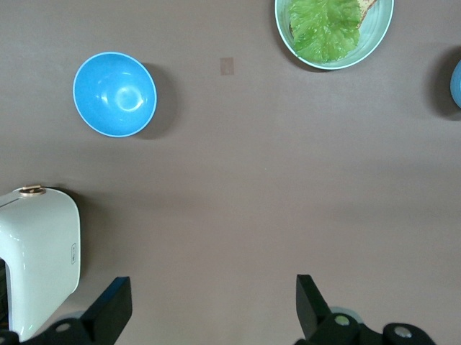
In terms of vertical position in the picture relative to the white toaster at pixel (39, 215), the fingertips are further down.
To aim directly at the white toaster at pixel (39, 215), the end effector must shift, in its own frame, down.
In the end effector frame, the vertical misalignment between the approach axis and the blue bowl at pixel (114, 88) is 18.8 centimeters up.
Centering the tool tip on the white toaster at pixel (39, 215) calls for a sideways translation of 30.0 centimeters left.
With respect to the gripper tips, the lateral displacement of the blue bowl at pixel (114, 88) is 19.9 centimeters left.
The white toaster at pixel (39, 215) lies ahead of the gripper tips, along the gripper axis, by 27.6 centimeters.
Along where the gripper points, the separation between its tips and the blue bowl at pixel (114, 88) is 34.2 centimeters.
